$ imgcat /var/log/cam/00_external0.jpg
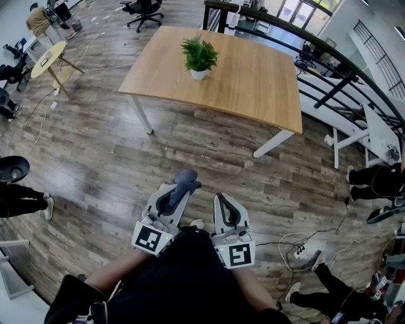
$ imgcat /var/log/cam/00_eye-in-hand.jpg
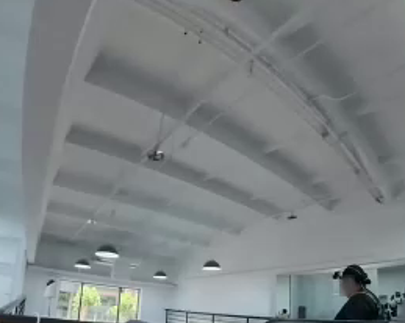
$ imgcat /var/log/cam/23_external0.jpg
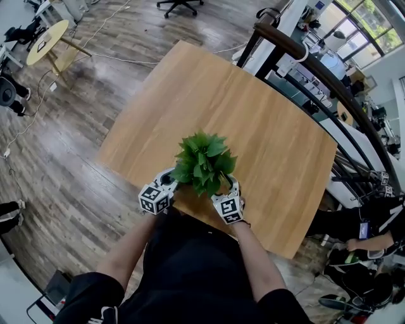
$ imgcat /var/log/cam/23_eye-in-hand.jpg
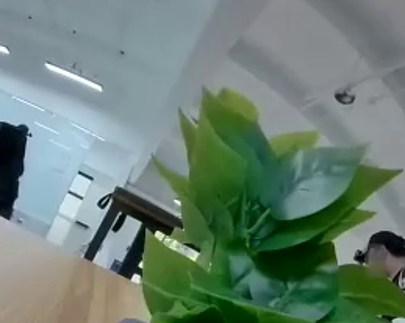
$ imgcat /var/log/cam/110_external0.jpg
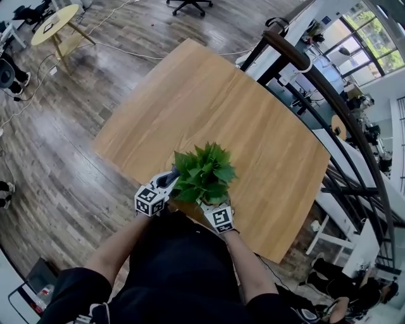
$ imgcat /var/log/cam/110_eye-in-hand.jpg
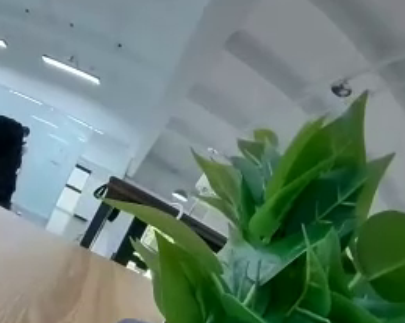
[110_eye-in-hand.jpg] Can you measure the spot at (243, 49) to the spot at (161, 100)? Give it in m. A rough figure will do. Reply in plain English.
The vector from the spot at (243, 49) to the spot at (161, 100) has a length of 1.6 m.
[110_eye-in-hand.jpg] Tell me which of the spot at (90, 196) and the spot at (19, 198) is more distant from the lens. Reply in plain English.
Of the spot at (90, 196) and the spot at (19, 198), the more distant from the viewpoint is the spot at (90, 196).
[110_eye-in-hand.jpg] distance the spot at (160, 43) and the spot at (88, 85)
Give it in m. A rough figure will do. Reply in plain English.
Measured point to point, the spot at (160, 43) and the spot at (88, 85) are 1.8 m apart.
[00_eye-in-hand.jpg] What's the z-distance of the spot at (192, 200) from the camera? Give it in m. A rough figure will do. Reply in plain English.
The distance from the camera to the spot at (192, 200) is 5.4 m.
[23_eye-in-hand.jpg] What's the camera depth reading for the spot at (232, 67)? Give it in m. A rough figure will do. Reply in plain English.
As far as I can tell, the spot at (232, 67) is 3.8 m from the camera.
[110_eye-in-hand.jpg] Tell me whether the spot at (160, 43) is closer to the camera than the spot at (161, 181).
yes
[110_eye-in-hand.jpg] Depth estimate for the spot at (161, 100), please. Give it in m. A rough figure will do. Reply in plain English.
Looking through the camera, the spot at (161, 100) is about 2.6 m away.
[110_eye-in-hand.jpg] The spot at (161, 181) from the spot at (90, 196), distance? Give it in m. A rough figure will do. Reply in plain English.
A straight line from the spot at (161, 181) to the spot at (90, 196) would be 2.1 m long.
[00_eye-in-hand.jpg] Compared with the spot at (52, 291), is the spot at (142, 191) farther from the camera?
yes
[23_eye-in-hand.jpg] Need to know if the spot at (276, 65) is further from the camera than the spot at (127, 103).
no
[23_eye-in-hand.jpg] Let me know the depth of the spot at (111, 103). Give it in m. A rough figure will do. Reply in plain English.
The spot at (111, 103) lies at roughly 4.9 m from the camera.
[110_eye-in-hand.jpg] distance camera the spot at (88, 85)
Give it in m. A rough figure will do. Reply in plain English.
As far as I can tell, the spot at (88, 85) is 4.7 m from the camera.
